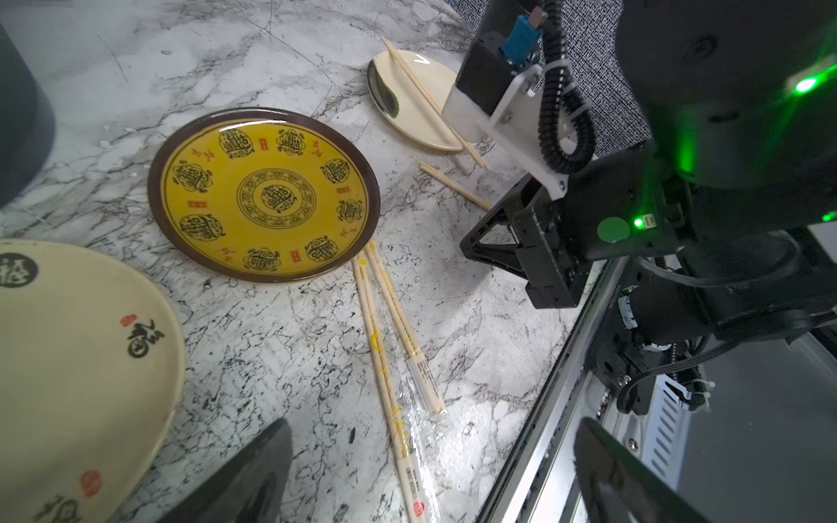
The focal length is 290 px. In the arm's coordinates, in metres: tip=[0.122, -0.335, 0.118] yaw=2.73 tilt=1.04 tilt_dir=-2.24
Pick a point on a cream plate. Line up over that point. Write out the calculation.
Cream plate: pixel (91, 334)
Going straight down, the gripper lands at: (359, 438)
Error right in the image ≈ -0.143 m
Error up in the image ≈ 0.043 m
Image right, in the arm's axes = (cos(yaw), sin(yaw)) = (cos(2.73), sin(2.73)) = (-0.916, 0.400)
Image up, in the arm's axes = (-sin(yaw), cos(yaw)) = (-0.400, -0.916)
Move = error right × image right + error up × image up = -0.143 × (-0.916, 0.400) + 0.043 × (-0.400, -0.916) = (0.114, -0.097) m
Goal = tip + move = (0.122, -0.335) + (0.114, -0.097) = (0.236, -0.432) m
Length of the move = √(0.114² + (-0.097)²) = 0.150 m
Lined up before the move (within 0.02 m)? 0.150 ≥ 0.02, so no
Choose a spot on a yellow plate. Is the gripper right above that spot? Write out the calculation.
Yellow plate: pixel (266, 197)
Going straight down, the gripper lands at: (359, 438)
Error right in the image ≈ -0.089 m
Error up in the image ≈ 0.149 m
Image right, in the arm's axes = (cos(yaw), sin(yaw)) = (cos(2.73), sin(2.73)) = (-0.916, 0.400)
Image up, in the arm's axes = (-sin(yaw), cos(yaw)) = (-0.400, -0.916)
Move = error right × image right + error up × image up = -0.089 × (-0.916, 0.400) + 0.149 × (-0.400, -0.916) = (0.022, -0.172) m
Goal = tip + move = (0.122, -0.335) + (0.022, -0.172) = (0.144, -0.507) m
Length of the move = √(0.022² + (-0.172)²) = 0.173 m
Lined up (within 0.02 m)? 0.173 ≥ 0.02, so no
